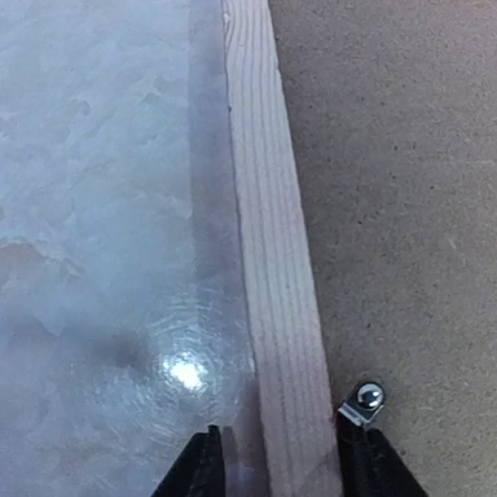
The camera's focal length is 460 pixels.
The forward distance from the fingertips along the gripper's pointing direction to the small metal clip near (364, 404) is 0.4 inches.
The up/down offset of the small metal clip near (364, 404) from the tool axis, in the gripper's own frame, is 0.1 inches up.
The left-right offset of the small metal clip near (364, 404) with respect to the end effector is 0.7 inches to the right.
